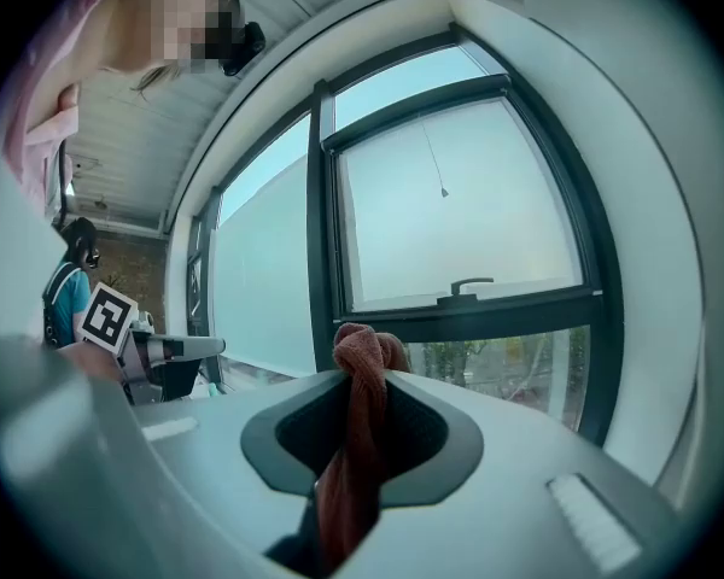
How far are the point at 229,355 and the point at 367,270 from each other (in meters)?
1.52

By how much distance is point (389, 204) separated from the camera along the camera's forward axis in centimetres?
65.8

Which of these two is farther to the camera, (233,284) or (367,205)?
(233,284)

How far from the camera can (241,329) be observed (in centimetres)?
122.8

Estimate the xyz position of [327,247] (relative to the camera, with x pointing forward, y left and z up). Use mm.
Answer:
(690, 134, 161)

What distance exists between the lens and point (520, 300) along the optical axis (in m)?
0.39

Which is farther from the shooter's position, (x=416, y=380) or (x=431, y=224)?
(x=431, y=224)

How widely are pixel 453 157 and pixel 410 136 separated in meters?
0.21

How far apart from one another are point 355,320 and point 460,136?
0.79m

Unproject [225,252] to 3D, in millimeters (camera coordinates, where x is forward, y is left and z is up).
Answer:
(1447, 1266, 328)

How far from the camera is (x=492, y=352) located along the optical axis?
1.542 ft

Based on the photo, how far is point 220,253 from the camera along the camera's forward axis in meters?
1.52

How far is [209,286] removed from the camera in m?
1.60

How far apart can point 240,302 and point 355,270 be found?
40.53 inches

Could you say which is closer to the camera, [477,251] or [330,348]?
[477,251]

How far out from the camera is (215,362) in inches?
60.70

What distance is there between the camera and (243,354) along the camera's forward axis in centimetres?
123.5
